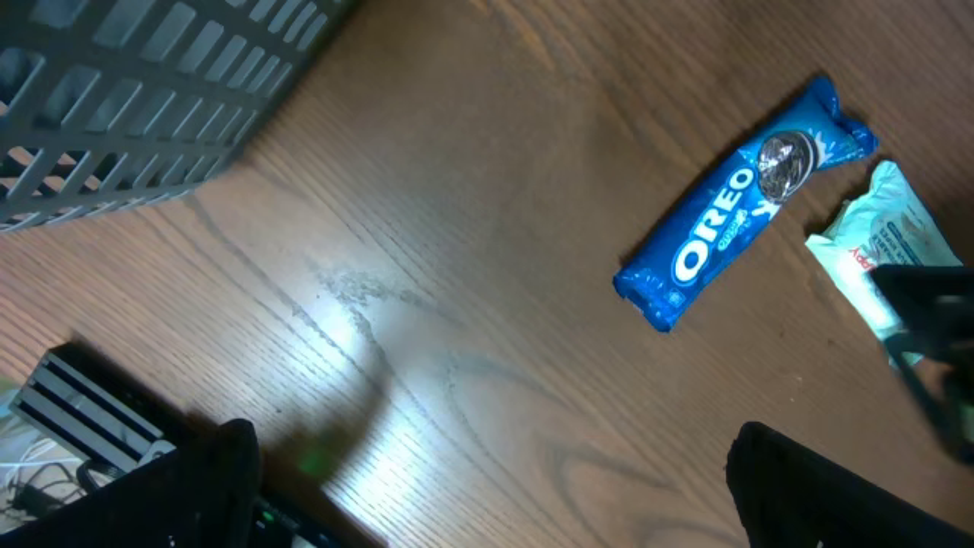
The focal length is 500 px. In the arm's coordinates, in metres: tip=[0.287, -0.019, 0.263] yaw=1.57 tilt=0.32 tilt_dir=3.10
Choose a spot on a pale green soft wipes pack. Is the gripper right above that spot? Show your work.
Pale green soft wipes pack: pixel (884, 233)
Spot straight below the gripper: (484, 269)
Offset right in the image ~ 0.287 m
Offset up in the image ~ 0.029 m
Image right, in the arm's axes = (cos(yaw), sin(yaw)) = (cos(1.57), sin(1.57)) = (0.001, 1.000)
Image up, in the arm's axes = (-sin(yaw), cos(yaw)) = (-1.000, 0.001)
Move = offset right * image right + offset up * image up = 0.287 * (0.001, 1.000) + 0.029 * (-1.000, 0.001) = (-0.029, 0.287) m
Goal = tip + move = (0.287, -0.019) + (-0.029, 0.287) = (0.258, 0.268) m
Length of the move = sqrt((-0.029)**2 + 0.287**2) = 0.288 m
Lined up (within 0.02 m)? 0.288 >= 0.02, so no
